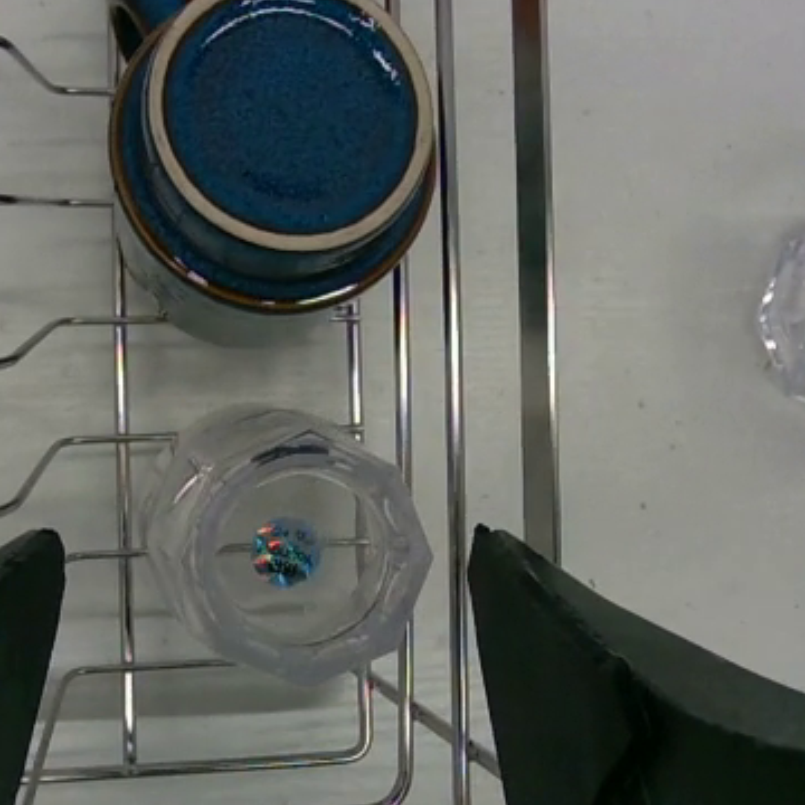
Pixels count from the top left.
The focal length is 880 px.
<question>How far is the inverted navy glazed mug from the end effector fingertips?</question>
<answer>Roughly 77 millimetres</answer>
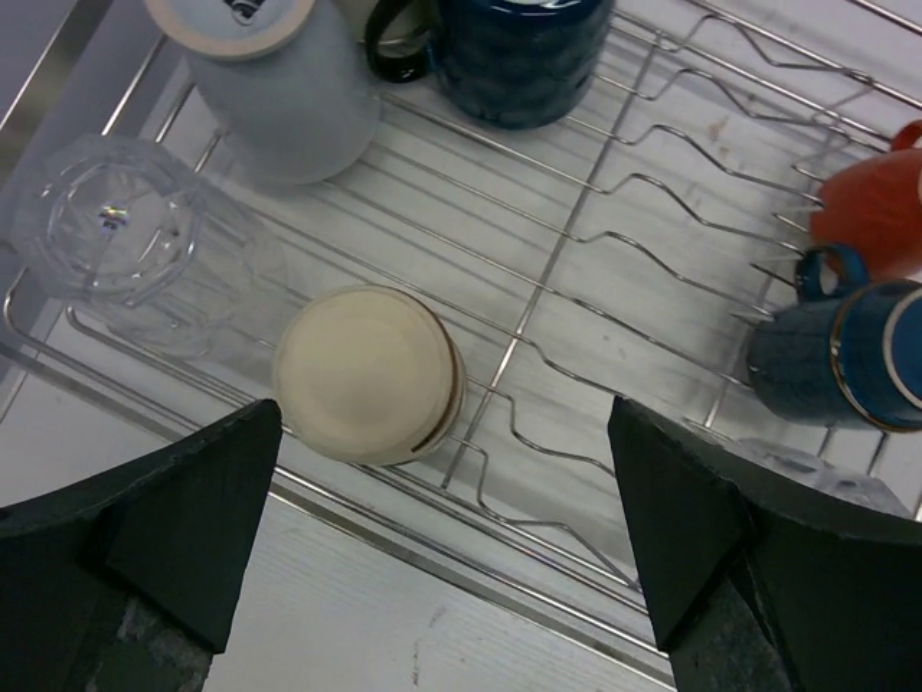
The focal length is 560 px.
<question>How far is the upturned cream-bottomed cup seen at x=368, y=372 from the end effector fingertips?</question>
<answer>Roughly 62 millimetres</answer>
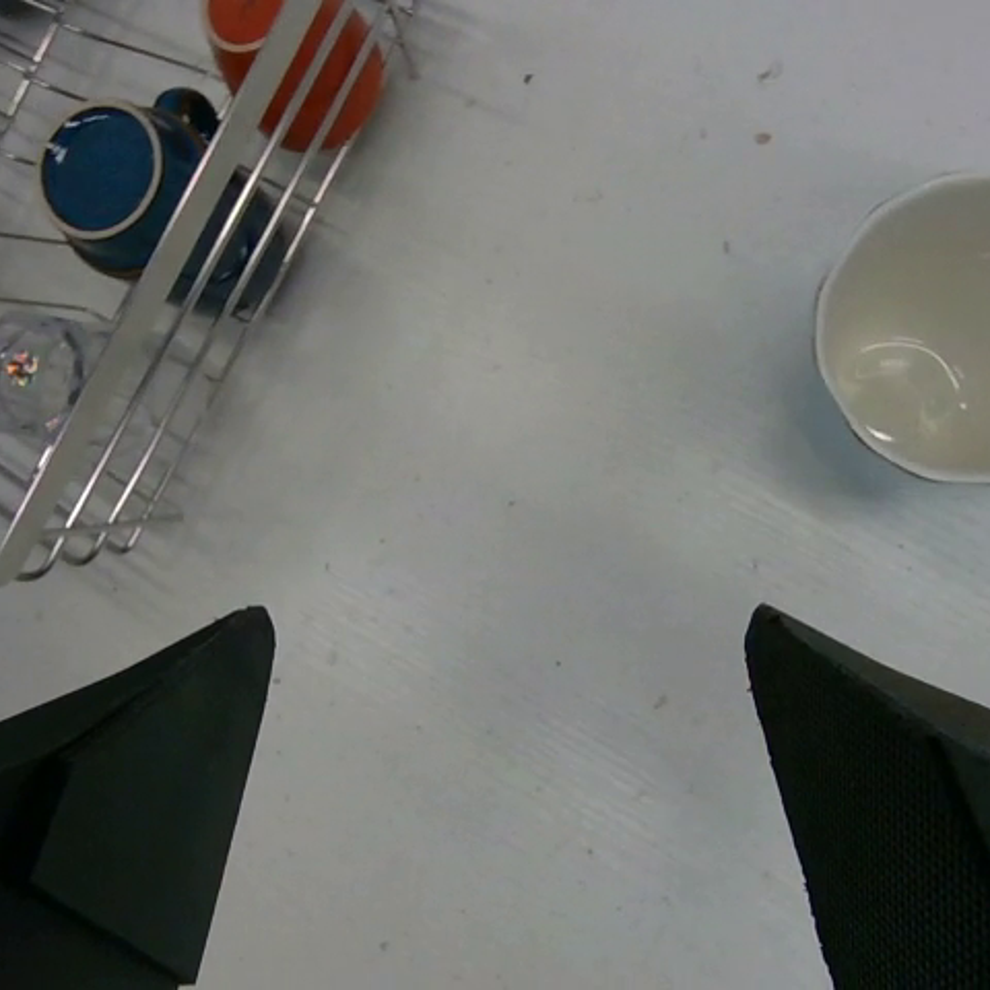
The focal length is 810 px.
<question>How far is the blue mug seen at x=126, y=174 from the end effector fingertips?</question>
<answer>Roughly 223 millimetres</answer>
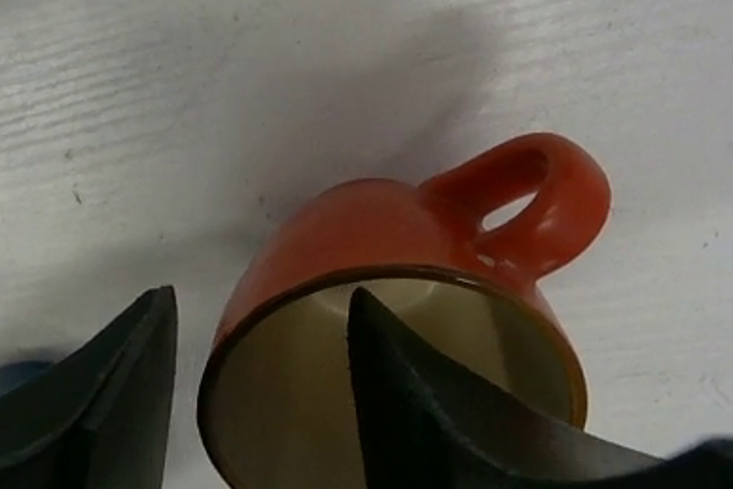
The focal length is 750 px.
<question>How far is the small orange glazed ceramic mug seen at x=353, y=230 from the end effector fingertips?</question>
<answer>Roughly 27 millimetres</answer>
